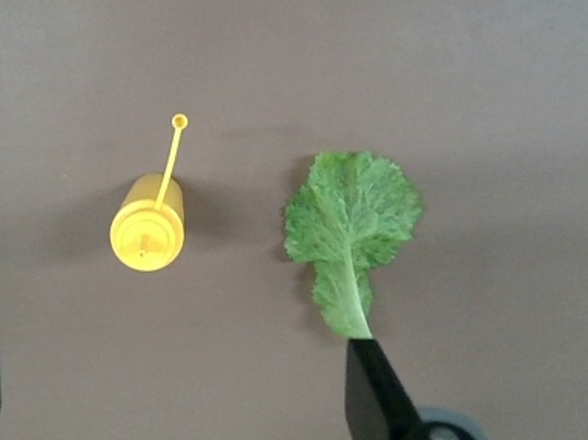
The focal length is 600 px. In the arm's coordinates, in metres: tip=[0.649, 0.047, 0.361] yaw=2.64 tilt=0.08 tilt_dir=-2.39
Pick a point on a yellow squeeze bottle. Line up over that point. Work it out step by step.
Yellow squeeze bottle: pixel (146, 226)
Going straight down, the gripper lands at: (191, 188)
Error right in the picture ≈ -0.026 m
Error up in the picture ≈ -0.004 m
Picture right, in the arm's axes = (cos(yaw), sin(yaw)) = (cos(2.64), sin(2.64)) = (-0.877, 0.481)
Picture up, in the arm's axes = (-sin(yaw), cos(yaw)) = (-0.481, -0.877)
Move = error right · picture right + error up · picture up = -0.026 · (-0.877, 0.481) + (-0.004) · (-0.481, -0.877) = (0.025, -0.009) m
Target = tip + move = (0.649, 0.047) + (0.025, -0.009) = (0.674, 0.038) m
Distance to move = √(0.025² + (-0.009)²) = 0.027 m
Lined up before moving (within 0.02 m)? 0.027 ≥ 0.02, so no
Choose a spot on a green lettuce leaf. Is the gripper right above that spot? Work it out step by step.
Green lettuce leaf: pixel (355, 210)
Going straight down, the gripper lands at: (191, 188)
Error right in the picture ≈ 0.142 m
Error up in the picture ≈ -0.019 m
Picture right, in the arm's axes = (cos(yaw), sin(yaw)) = (cos(2.64), sin(2.64)) = (-0.877, 0.481)
Picture up, in the arm's axes = (-sin(yaw), cos(yaw)) = (-0.481, -0.877)
Move = error right · picture right + error up · picture up = 0.142 · (-0.877, 0.481) + (-0.019) · (-0.481, -0.877) = (-0.115, 0.085) m
Target = tip + move = (0.649, 0.047) + (-0.115, 0.085) = (0.534, 0.132) m
Distance to move = √((-0.115)² + 0.085²) = 0.143 m
Lined up (within 0.02 m)? 0.143 ≥ 0.02, so no
